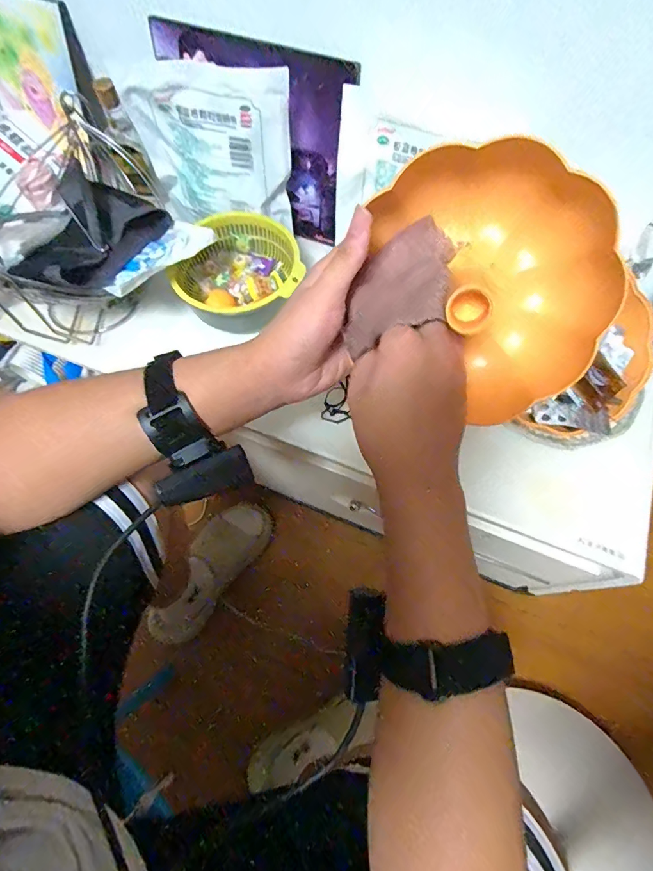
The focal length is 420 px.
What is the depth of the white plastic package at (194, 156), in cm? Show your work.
Endpoints: (119, 96), (288, 96)
Physical span ≈ 19.9 cm
Span in pixels = 288 − 119 = 169 px
Distance = focal length × physical span ÷ span in pixels = 420 × 19.9 ÷ 169 = 49.5 cm
